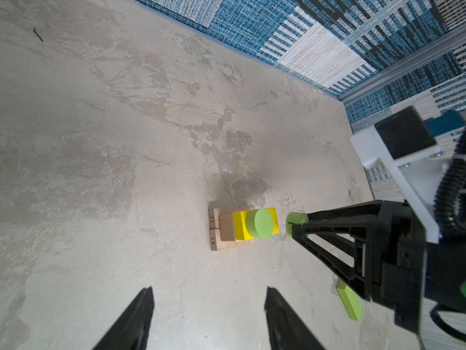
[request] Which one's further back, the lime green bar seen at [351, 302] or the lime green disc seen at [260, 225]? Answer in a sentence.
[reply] Depth comparison of the lime green bar seen at [351, 302] and the lime green disc seen at [260, 225]: the farther is the lime green bar.
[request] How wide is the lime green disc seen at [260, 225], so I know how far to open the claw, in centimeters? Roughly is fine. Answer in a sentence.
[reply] To grasp the lime green disc seen at [260, 225], the gripper must open about 3 centimeters.
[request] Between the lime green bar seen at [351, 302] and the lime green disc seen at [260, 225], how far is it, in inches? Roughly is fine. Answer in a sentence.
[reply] The segment joining the lime green disc seen at [260, 225] and the lime green bar seen at [351, 302] has a length of 12 inches.
